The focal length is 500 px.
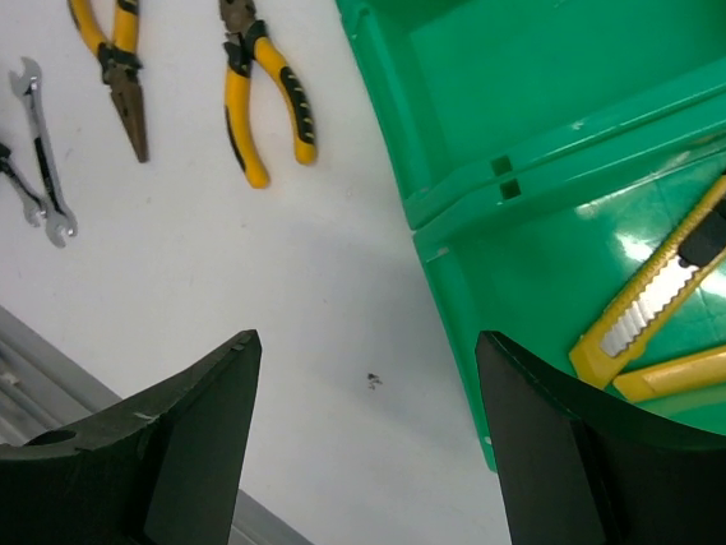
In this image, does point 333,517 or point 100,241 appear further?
point 100,241

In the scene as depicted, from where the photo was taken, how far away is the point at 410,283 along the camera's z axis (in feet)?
0.926

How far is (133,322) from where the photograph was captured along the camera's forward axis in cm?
37.1

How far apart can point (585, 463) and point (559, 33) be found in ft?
0.758

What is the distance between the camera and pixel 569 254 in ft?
0.801

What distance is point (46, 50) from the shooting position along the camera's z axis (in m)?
0.400

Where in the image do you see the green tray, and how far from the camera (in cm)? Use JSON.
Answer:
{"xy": [470, 134], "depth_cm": 26.1}

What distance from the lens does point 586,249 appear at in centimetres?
24.1

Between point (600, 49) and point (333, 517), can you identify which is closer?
point (600, 49)

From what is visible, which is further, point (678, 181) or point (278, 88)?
point (278, 88)

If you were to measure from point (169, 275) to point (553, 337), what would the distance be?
0.257 m

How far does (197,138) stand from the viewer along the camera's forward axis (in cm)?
34.0

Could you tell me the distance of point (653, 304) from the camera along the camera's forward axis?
22.5 cm

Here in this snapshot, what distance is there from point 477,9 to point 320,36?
9.6 centimetres

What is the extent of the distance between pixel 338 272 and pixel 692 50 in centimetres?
20.8

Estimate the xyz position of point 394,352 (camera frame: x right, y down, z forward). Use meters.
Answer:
(0.018, 0.046, 0.287)

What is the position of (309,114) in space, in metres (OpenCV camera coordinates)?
(-0.032, -0.093, 0.295)

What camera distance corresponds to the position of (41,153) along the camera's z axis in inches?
15.90

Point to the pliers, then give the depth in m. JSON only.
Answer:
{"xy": [114, 55], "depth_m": 0.352}

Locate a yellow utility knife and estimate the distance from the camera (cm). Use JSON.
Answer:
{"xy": [662, 289], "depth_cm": 22.3}
